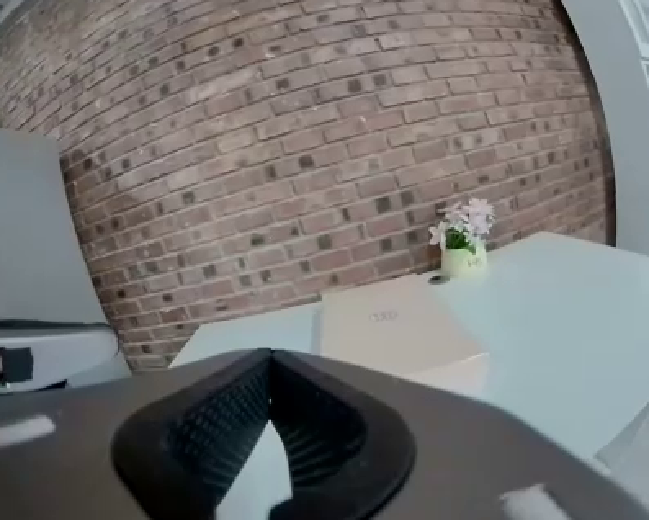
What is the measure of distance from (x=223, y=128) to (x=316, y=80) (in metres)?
0.298

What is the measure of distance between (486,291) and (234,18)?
1010 millimetres

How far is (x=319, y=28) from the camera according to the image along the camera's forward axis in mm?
542

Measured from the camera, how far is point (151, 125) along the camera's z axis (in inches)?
21.75

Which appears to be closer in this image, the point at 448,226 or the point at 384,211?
the point at 448,226

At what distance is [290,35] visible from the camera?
537 mm

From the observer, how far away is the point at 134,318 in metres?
0.708

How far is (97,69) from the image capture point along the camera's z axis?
1.504ft

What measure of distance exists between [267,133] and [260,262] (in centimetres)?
37.2

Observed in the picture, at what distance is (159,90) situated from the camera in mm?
526

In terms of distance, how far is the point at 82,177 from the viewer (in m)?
0.556

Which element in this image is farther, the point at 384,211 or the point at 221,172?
the point at 384,211

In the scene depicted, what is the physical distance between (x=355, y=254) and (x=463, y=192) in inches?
15.21

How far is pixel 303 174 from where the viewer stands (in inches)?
25.63

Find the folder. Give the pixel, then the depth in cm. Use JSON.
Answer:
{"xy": [396, 318], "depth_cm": 45.6}

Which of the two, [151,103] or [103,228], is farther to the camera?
[103,228]

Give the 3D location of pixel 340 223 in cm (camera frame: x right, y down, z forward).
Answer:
(4.8, -10.3, 69.9)

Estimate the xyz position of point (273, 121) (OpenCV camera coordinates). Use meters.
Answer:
(-0.129, -0.380, 0.603)
